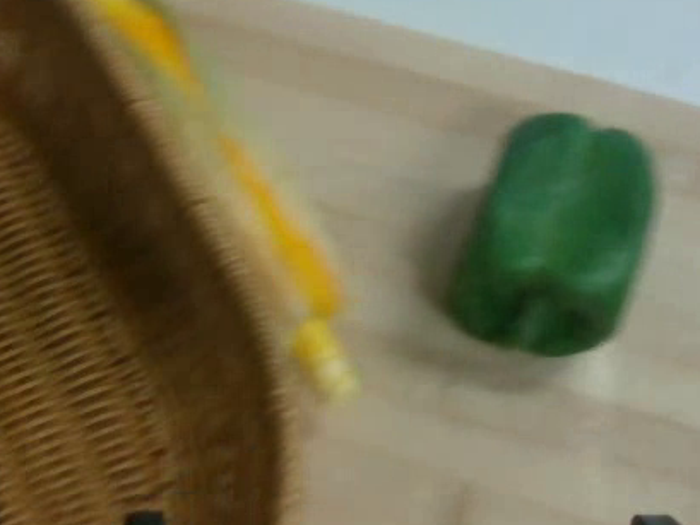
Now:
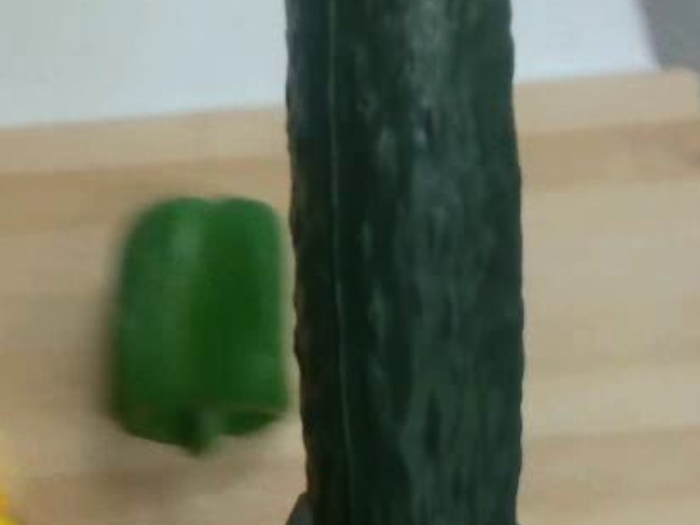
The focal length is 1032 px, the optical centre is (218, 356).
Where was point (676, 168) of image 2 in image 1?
out of view
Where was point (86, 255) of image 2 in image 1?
[451, 153]
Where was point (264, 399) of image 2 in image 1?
[601, 298]
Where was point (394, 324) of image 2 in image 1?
out of view
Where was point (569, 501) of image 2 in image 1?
out of view
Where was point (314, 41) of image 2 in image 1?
out of view
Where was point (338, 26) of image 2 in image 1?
out of view
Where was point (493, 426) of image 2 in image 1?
out of view
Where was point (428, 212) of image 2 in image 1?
out of view
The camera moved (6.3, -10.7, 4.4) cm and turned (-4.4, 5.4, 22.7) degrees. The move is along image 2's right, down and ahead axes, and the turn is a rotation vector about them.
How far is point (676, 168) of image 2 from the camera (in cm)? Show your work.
Match in image 1: out of view, so can't triangulate
Depth by eye ~ 40.8 cm
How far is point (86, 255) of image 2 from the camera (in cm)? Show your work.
Match in image 1: (451, 153)
Lens distortion: small
Corrected for the turn = (451, 153) rotated by (4.4, -5.4, -22.7) degrees = (245, 18)
Disparity in y = 18 - 255 = -237 px
Pixels from centre = 18 - 356 = -338 px
Depth = (focal length * move down - pixels from centre * move ahead) / disparity = (1032 * (-10.7) - (-338) * 4.4) / (-237) = (-11042.4 - (-1487.2)) / (-237) = -9555.2 / (-237) = 40.3 cm
